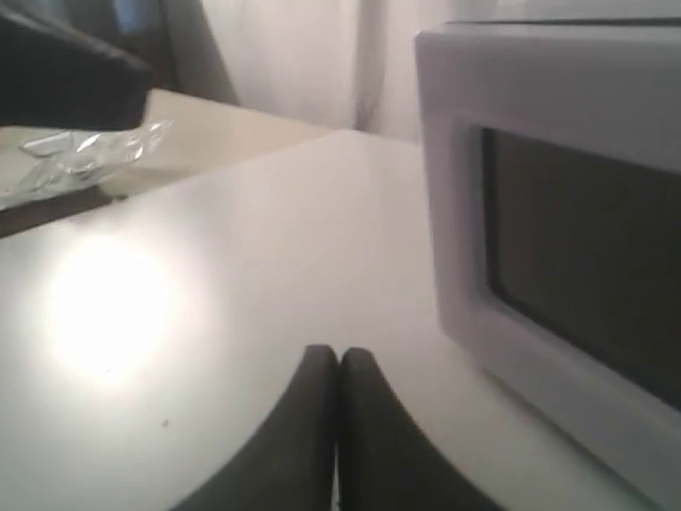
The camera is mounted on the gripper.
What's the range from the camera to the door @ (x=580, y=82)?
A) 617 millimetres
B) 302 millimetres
B
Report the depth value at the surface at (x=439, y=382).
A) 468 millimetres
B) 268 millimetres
A
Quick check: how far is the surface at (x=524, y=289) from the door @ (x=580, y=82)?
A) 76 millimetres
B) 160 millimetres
B
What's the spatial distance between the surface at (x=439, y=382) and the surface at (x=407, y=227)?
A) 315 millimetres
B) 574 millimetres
A
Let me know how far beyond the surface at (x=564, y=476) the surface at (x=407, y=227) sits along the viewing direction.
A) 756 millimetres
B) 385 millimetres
B
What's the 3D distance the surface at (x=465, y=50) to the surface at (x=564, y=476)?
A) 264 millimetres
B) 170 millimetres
A
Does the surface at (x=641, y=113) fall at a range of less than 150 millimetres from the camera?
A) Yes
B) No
B
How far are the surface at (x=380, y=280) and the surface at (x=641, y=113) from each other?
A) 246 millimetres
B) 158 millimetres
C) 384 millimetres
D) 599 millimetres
C
